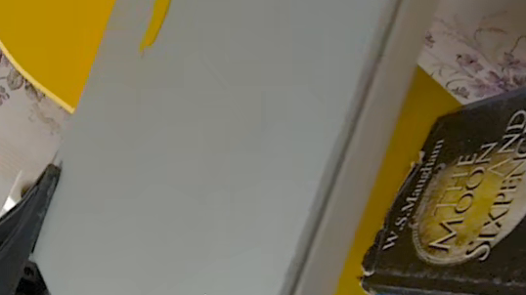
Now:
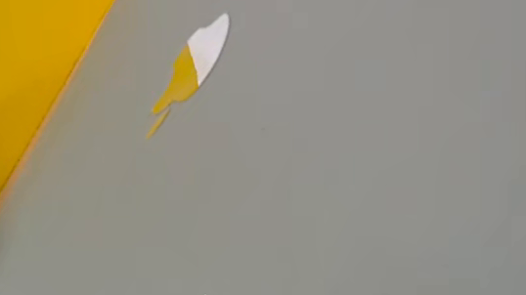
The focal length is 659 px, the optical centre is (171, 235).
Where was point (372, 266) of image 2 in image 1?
out of view
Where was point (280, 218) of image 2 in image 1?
out of view
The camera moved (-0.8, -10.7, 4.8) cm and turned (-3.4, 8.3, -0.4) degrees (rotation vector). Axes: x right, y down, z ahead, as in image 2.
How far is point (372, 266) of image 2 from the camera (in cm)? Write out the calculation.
In image 1: out of view, so can't triangulate
Depth ≈ 9.0 cm
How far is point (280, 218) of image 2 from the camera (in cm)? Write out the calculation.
In image 1: out of view, so can't triangulate
Depth ≈ 11.3 cm
